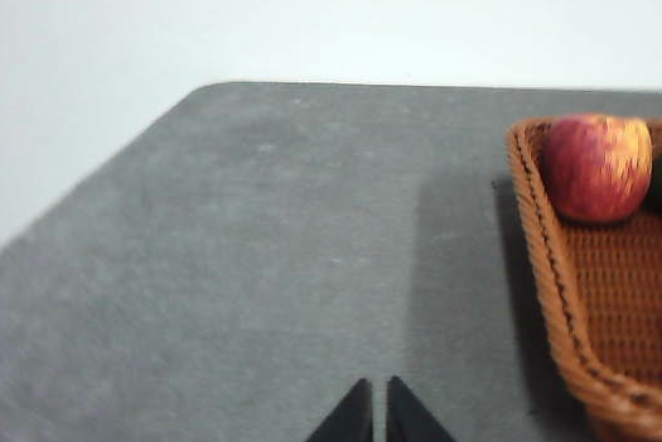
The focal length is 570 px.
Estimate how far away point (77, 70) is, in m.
0.713
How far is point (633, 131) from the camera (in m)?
0.362
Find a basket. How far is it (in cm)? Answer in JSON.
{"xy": [615, 284], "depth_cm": 34.0}
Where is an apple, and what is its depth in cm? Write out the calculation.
Pixel: (595, 155)
Edges: (596, 114), (596, 222)
Size in the image = 222 - 114 = 108 px
Physical size ≈ 7.1 cm
Distance from the camera = focal length * physical size / size in the image = 570 * 7.1 / 108 = 37.5 cm
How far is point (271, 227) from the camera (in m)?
0.409
